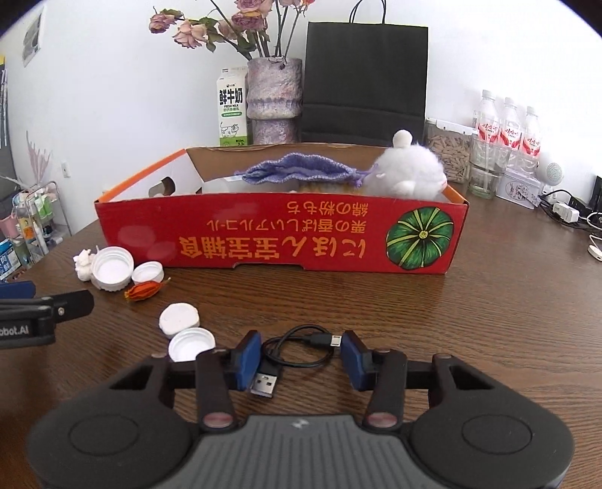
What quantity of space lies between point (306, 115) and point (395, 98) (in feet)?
0.627

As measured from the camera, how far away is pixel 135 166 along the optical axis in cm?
88.3

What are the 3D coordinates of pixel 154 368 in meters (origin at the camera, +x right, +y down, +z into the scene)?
(-0.047, 0.031, 0.076)

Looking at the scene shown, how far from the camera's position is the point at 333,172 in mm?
187

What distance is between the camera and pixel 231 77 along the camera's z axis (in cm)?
53.4

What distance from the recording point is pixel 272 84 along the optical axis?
497 mm

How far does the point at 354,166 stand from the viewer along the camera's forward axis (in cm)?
39.6

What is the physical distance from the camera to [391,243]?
8.48 inches

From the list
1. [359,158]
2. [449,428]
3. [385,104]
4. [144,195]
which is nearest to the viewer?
[449,428]

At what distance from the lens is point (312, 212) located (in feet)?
0.659

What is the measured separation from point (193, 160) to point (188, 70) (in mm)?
512

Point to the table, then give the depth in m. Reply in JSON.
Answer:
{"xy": [489, 319], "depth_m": 0.186}

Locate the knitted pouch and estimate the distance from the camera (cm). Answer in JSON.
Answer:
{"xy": [297, 171], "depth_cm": 19.9}

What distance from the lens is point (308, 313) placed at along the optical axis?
0.196m

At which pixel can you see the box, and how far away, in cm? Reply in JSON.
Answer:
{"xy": [263, 244], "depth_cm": 22.0}

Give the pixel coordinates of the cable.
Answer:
(297,350)

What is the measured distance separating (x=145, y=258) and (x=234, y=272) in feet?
0.293

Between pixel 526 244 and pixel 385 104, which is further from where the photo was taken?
pixel 385 104

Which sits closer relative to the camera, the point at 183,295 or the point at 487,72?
the point at 183,295

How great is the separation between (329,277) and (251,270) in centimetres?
6.7

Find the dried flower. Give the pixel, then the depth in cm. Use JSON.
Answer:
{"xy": [145, 290], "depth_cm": 20.0}

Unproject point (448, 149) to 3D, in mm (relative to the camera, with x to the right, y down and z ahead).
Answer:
(297, -248, 472)
